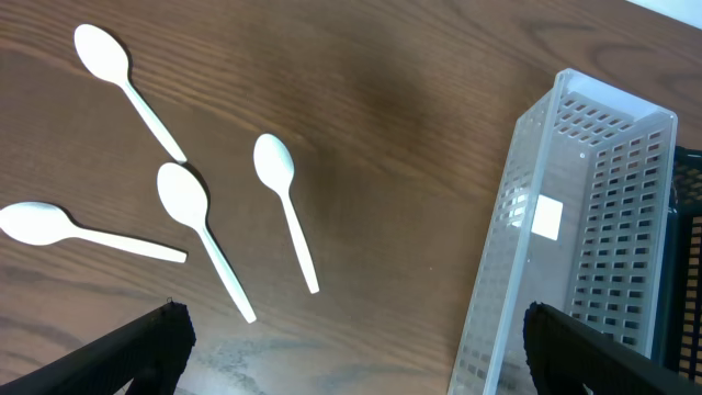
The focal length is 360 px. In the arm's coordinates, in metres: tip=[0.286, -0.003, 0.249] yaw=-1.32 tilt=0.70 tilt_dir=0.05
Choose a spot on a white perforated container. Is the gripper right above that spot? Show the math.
White perforated container: pixel (574, 248)
Where the gripper would land: (307, 293)
Gap right in the image ≈ 0.293 m
Gap up in the image ≈ 0.048 m
Image right, in the arm's axes = (cos(yaw), sin(yaw)) = (cos(-1.32), sin(-1.32)) = (0.248, -0.969)
Image up, in the arm's axes = (-sin(yaw), cos(yaw)) = (0.969, 0.248)
Move = gap right · image right + gap up · image up = 0.293 · (0.248, -0.969) + 0.048 · (0.969, 0.248) = (0.119, -0.272) m
Target = tip + move = (0.286, -0.003) + (0.119, -0.272) = (0.405, -0.275) m
Distance to move = √(0.119² + (-0.272)²) = 0.297 m
Lined up (within 0.02 m)? 0.297 ≥ 0.02, so no
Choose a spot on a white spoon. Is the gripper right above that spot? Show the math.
White spoon: pixel (181, 192)
Where the gripper would land: (307, 293)
Gap right in the image ≈ -0.124 m
Gap up in the image ≈ 0.093 m
Image right, in the arm's axes = (cos(yaw), sin(yaw)) = (cos(-1.32), sin(-1.32)) = (0.248, -0.969)
Image up, in the arm's axes = (-sin(yaw), cos(yaw)) = (0.969, 0.248)
Move = gap right · image right + gap up · image up = -0.124 · (0.248, -0.969) + 0.093 · (0.969, 0.248) = (0.059, 0.143) m
Target = tip + move = (0.286, -0.003) + (0.059, 0.143) = (0.345, 0.140) m
Distance to move = √(0.059² + 0.143²) = 0.155 m
Lined up (within 0.02 m)? 0.155 ≥ 0.02, so no
